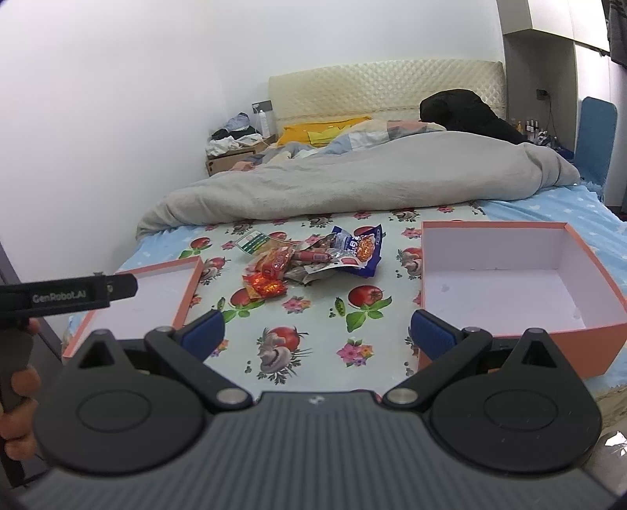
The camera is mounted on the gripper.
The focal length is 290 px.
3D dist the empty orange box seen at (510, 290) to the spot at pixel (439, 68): 187 centimeters
